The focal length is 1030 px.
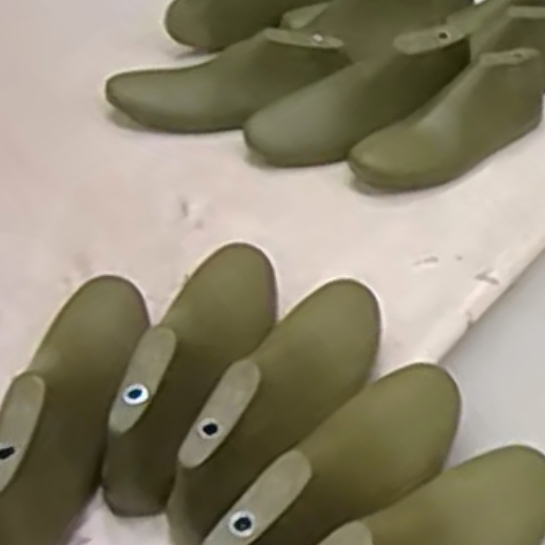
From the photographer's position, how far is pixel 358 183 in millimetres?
1036

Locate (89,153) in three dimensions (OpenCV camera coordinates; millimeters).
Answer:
(-185, -122, 1068)

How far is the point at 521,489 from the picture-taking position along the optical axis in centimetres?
72.2

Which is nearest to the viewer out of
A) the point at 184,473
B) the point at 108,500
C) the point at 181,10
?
the point at 184,473

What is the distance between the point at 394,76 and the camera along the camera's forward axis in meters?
1.057

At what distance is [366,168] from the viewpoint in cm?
103.9

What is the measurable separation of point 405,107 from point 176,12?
0.966ft

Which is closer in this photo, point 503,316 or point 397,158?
point 503,316

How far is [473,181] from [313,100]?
186 millimetres

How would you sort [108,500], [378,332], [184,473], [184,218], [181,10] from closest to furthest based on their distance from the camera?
[184,473]
[108,500]
[378,332]
[184,218]
[181,10]

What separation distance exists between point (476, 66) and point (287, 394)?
487mm

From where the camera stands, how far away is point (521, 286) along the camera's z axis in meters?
0.919

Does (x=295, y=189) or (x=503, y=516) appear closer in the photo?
(x=503, y=516)

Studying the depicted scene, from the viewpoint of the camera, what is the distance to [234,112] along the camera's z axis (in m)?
1.105

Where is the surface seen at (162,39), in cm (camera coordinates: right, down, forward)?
(-12.9, -27.3, 120.7)

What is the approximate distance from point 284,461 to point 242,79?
1.766ft

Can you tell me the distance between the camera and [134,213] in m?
1.004

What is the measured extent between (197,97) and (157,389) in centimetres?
44.6

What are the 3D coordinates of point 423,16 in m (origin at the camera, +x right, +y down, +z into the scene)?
(0.168, -0.287, 1.127)

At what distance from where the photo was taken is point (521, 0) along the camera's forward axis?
118.0cm

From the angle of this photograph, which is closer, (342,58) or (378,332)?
(378,332)

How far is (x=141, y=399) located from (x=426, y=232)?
37.7 cm

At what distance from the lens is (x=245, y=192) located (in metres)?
1.036
